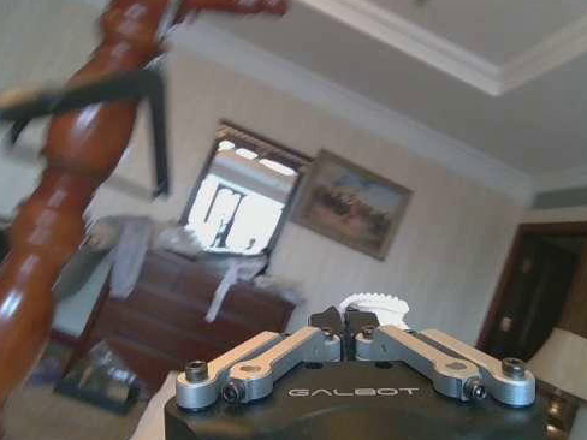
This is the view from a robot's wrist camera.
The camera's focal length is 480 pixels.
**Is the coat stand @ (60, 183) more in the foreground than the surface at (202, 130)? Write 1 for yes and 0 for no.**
1

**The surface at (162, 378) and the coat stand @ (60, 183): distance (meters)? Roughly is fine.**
2.7

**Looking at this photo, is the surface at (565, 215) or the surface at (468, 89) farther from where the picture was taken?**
surface at (565, 215)

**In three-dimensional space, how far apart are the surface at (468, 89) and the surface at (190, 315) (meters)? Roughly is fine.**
2.2

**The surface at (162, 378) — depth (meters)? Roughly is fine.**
3.0

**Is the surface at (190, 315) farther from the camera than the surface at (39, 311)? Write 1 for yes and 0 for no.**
1

